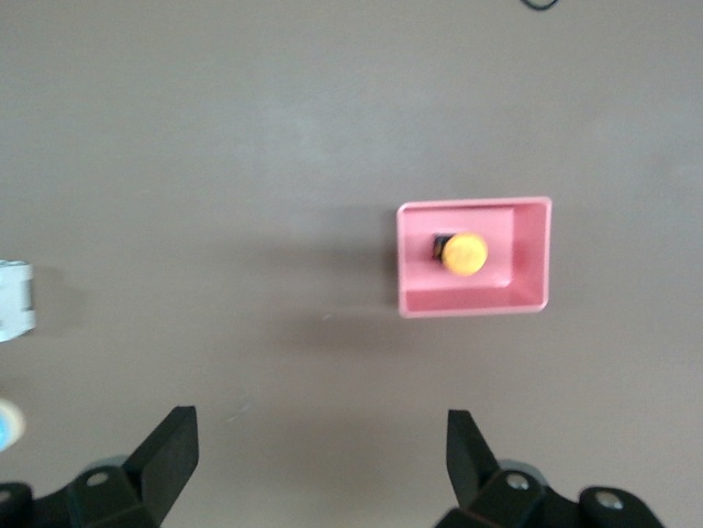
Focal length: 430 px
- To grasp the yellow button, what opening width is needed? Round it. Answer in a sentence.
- I'd say 4 cm.
